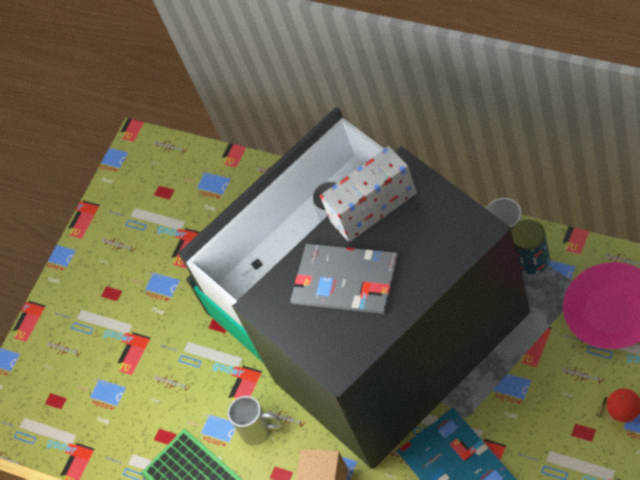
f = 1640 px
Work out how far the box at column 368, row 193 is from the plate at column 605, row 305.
around 0.60 m
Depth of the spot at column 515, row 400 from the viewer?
around 3.33 m
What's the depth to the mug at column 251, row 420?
around 3.44 m
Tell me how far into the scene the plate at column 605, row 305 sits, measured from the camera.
around 3.39 m
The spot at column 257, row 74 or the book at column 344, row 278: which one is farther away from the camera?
the spot at column 257, row 74
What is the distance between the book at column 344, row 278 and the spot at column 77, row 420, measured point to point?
around 0.75 m
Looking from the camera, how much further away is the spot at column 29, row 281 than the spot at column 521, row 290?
around 1.24 m
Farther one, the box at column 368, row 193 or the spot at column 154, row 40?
the spot at column 154, row 40
